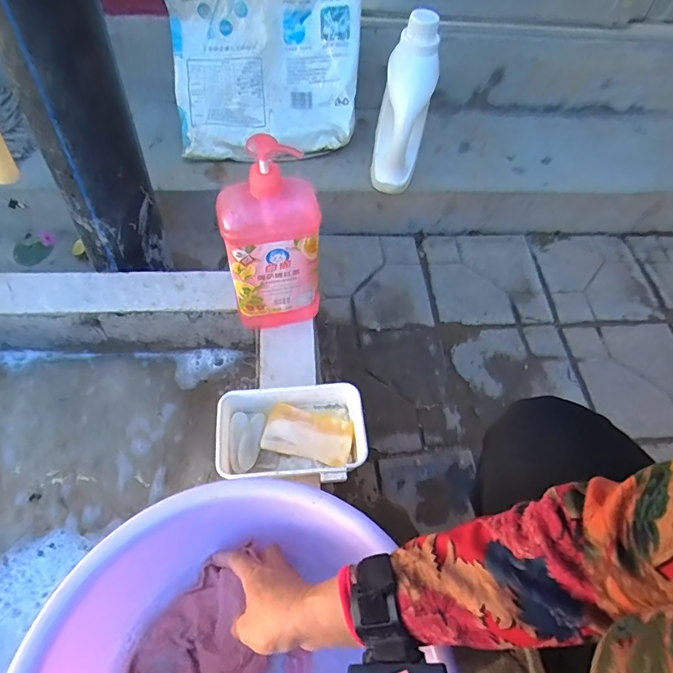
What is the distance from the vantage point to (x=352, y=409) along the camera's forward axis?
0.59 metres

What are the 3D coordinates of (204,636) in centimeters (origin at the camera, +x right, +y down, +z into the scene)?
(-13.0, 29.6, 45.5)

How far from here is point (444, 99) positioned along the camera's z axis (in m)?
1.02

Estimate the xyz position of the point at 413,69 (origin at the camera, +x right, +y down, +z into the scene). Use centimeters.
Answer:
(12.4, -43.3, 74.6)

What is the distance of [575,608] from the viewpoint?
0.29 meters

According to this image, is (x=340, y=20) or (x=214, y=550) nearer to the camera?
(x=214, y=550)

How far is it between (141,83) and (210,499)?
0.83m

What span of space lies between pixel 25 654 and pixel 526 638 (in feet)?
1.23

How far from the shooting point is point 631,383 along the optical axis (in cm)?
85.9

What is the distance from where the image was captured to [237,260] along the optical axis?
55.0 cm

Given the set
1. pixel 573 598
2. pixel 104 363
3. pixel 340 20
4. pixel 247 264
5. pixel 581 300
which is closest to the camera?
pixel 573 598

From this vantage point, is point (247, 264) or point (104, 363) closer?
point (247, 264)

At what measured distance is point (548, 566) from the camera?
11.54 inches

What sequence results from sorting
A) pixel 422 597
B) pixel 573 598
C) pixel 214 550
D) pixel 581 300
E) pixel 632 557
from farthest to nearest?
pixel 581 300 > pixel 214 550 > pixel 422 597 > pixel 573 598 > pixel 632 557

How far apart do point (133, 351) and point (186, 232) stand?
0.28 meters

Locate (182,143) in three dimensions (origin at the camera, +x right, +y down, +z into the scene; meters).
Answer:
(-0.294, -0.369, 0.886)

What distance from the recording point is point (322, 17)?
0.85 meters

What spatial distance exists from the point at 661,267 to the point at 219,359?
101.0 centimetres

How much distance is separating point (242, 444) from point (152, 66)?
75.0 centimetres

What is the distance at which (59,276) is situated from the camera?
716 mm

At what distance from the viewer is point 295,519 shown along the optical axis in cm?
45.7

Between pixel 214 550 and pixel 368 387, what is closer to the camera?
pixel 214 550

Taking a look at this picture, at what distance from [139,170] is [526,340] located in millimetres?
732
